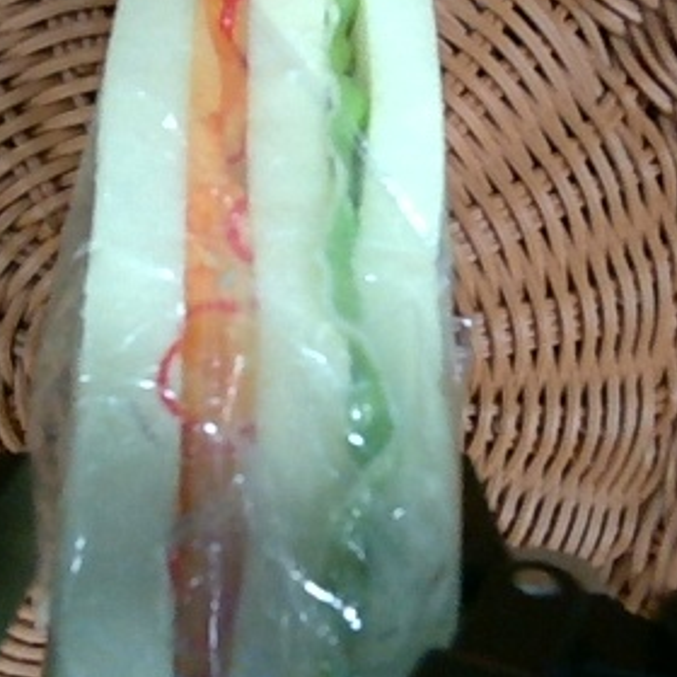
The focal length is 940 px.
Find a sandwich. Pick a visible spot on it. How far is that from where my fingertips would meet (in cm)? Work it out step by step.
Where the fingertips would meet: pixel (247, 506), depth ≈ 16.3 cm
Sandwich: pixel (257, 434), depth ≈ 12.0 cm
Forward = object depth - fingertip depth = 12.0 - 16.3 = -4.3 cm
Right of the fingertips ≈ 0.5 cm
Down from the fingertips ≈ -2.3 cm
Distance = sqrt(forward^2 + right^2 + down^2) = sqrt((-4.3)^2 + 0.5^2 + (-2.3)^2) = 4.9 cm
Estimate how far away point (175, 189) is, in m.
0.131
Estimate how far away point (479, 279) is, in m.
0.201
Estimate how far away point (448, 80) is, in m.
0.191
